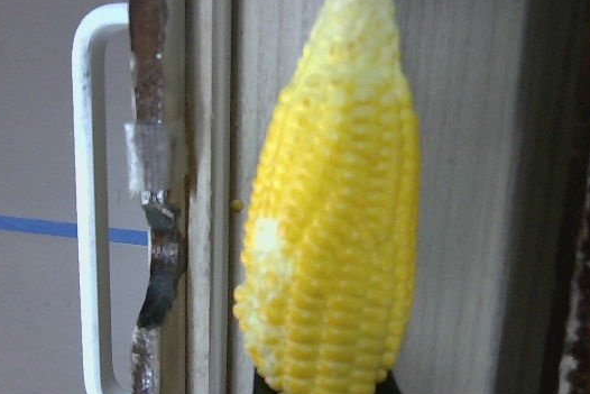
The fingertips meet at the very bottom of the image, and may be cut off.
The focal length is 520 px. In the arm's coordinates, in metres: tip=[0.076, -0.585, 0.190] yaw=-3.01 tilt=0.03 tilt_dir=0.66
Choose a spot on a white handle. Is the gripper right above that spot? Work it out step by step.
White handle: pixel (103, 21)
Where the gripper would land: (318, 379)
Error right in the image ≈ -0.074 m
Error up in the image ≈ 0.116 m
Image right, in the arm's axes = (cos(yaw), sin(yaw)) = (cos(-3.01), sin(-3.01)) = (-0.991, -0.131)
Image up, in the arm's axes = (-sin(yaw), cos(yaw)) = (0.131, -0.991)
Move = error right × image right + error up × image up = -0.074 × (-0.991, -0.131) + 0.116 × (0.131, -0.991) = (0.089, -0.105) m
Goal = tip + move = (0.076, -0.585) + (0.089, -0.105) = (0.165, -0.690) m
Distance to move = √(0.089² + (-0.105)²) = 0.138 m
Lined up (within 0.02 m)? 0.138 ≥ 0.02, so no
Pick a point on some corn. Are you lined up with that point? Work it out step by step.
Corn: pixel (323, 298)
Where the gripper would land: (318, 379)
Error right in the image ≈ 0.000 m
Error up in the image ≈ 0.038 m
Image right, in the arm's axes = (cos(yaw), sin(yaw)) = (cos(-3.01), sin(-3.01)) = (-0.991, -0.131)
Image up, in the arm's axes = (-sin(yaw), cos(yaw)) = (0.131, -0.991)
Move = error right × image right + error up × image up = 0.000 × (-0.991, -0.131) + 0.038 × (0.131, -0.991) = (0.005, -0.038) m
Goal = tip + move = (0.076, -0.585) + (0.005, -0.038) = (0.081, -0.623) m
Distance to move = √(0.005² + (-0.038)²) = 0.038 m
Lined up (within 0.02 m)? 0.038 ≥ 0.02, so no
